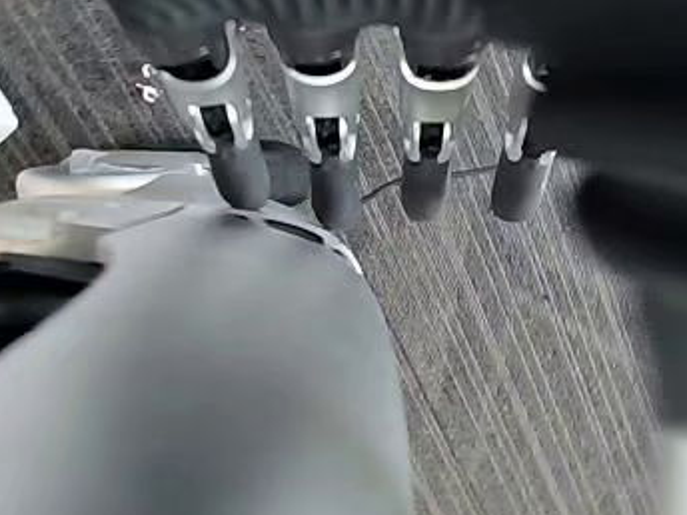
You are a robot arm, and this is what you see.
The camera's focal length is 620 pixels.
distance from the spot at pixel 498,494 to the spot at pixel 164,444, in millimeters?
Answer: Roughly 758 mm.
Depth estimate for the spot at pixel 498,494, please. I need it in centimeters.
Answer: Roughly 77.8 cm.
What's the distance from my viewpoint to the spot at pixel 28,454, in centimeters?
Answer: Roughly 10.6 cm.
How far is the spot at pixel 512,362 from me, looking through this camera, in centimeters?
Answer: Roughly 73.8 cm.
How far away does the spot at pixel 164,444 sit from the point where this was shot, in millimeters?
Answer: Roughly 114 mm.
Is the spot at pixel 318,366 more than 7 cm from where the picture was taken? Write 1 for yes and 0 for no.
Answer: 1
